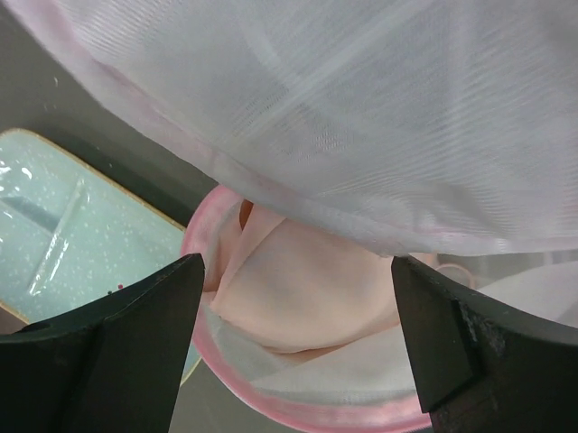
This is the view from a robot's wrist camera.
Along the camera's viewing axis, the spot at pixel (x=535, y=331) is 2.7 in out.
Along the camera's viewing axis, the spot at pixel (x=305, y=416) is 6.4 in out.
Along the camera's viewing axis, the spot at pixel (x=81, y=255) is 11.0 in out.
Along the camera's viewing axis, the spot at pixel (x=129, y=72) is 3.5 in out.
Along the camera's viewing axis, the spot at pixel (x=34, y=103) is 10.9 in out.
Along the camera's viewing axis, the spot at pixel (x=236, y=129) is 4.0 in out.
